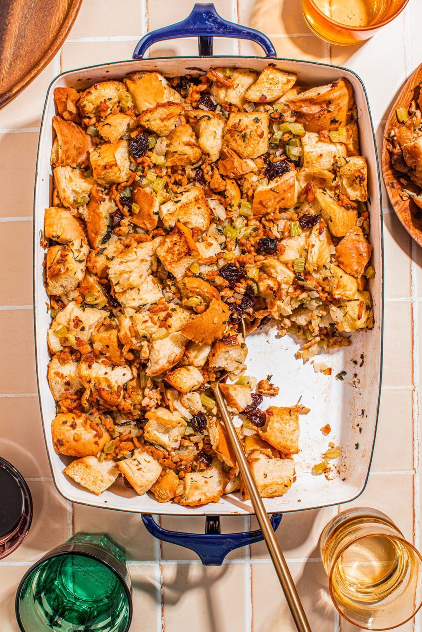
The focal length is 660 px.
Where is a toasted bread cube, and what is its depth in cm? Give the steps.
Position in the image: (323, 106)
Endpoints: (295, 115), (352, 96)
Apparent span = √((352 − 295)² + (115 − 96)²) = 60 px
Real span ≈ 4.4 cm
Depth = focal length × real span ÷ apparent span = 660 × 4.4 ÷ 60 = 48.4 cm
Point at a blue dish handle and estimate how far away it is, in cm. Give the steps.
Position in the image: (209, 540)
Endpoints: (147, 529), (275, 529)
Apparent span = 275 − 147 = 128 px
Real span ≈ 9.6 cm
Depth = focal length × real span ÷ apparent span = 660 × 9.6 ÷ 128 = 49.5 cm
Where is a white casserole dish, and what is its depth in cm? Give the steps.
Position in the image: (264, 347)
Endpoints: (153, 59), (315, 505)
Apparent span = √((315 − 153)² + (505 − 59)²) = 475 px
Real span ≈ 36.3 cm
Depth = focal length × real span ÷ apparent span = 660 × 36.3 ÷ 475 = 50.4 cm
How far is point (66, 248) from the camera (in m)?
0.481
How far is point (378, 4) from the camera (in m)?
0.526
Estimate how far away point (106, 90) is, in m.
0.482
